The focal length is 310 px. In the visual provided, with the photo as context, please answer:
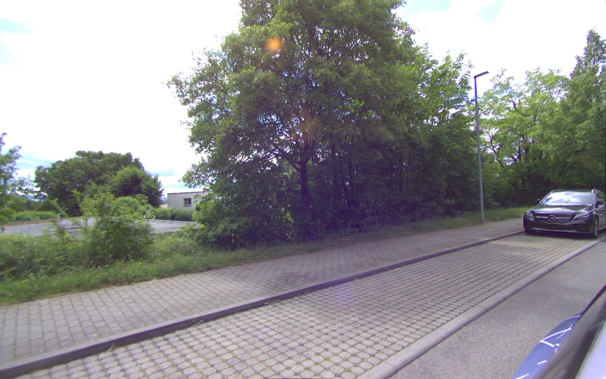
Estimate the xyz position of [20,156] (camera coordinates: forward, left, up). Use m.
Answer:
(6.02, 5.35, 0.55)

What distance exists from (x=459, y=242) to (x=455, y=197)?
8.00 metres

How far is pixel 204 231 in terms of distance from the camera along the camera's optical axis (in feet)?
26.1

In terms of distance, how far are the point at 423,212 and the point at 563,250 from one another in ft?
23.3

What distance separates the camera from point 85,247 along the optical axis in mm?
5884

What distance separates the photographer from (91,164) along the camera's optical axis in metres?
47.5

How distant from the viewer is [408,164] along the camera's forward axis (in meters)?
13.6

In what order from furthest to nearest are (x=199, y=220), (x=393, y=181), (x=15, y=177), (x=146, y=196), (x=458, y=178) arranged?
(x=146, y=196), (x=458, y=178), (x=393, y=181), (x=199, y=220), (x=15, y=177)

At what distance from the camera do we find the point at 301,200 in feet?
31.9

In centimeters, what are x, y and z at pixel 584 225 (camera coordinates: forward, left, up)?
(924, -841, -112)

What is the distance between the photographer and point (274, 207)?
9178mm

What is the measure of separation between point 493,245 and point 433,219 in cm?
495

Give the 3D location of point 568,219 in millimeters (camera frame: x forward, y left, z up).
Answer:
(9412, -8096, -971)

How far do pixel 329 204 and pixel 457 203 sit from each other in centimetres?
923

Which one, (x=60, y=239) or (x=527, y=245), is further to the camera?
(x=527, y=245)

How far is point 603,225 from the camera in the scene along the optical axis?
9763 millimetres

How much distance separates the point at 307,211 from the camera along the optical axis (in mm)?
9022

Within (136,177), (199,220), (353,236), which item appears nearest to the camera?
(199,220)

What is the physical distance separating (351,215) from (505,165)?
20.0 meters

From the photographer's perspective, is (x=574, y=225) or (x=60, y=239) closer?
(x=60, y=239)

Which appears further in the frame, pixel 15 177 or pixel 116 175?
pixel 116 175

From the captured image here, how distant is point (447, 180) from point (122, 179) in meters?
38.4

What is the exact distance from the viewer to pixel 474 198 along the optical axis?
55.8 ft
